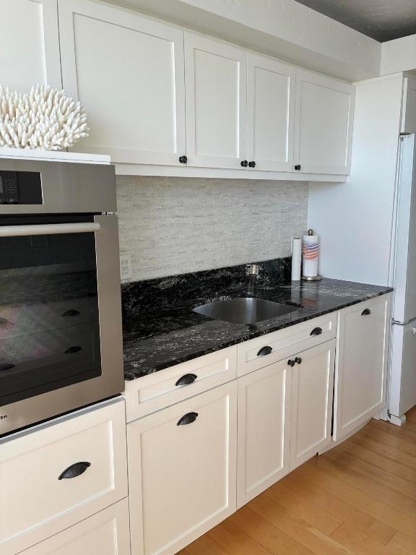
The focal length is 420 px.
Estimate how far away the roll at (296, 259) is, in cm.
277.5
